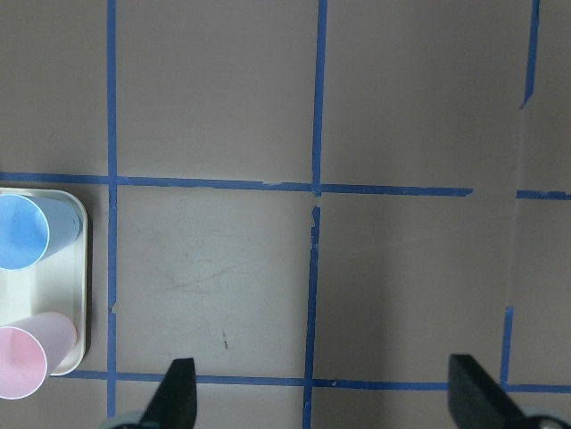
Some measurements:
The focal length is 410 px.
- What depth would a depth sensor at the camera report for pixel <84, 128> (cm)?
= 47.7
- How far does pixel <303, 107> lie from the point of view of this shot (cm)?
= 47.7
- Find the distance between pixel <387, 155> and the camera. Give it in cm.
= 48.3
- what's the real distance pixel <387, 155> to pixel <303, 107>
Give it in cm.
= 11.3
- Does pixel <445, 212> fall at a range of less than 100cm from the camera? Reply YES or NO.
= YES.
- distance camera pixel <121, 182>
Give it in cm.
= 48.3
